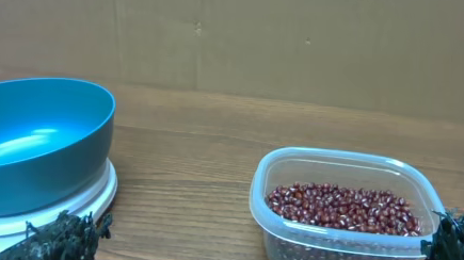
Query: how far ahead along the gripper direction is the blue bowl at pixel <19, 131>
Roughly is fine.
Result: 0.26m
Query: Which way is the blue bowl at pixel <19, 131> from the fingertips, left or right, and how far? Roughly is fine.
Result: left: 0.27m
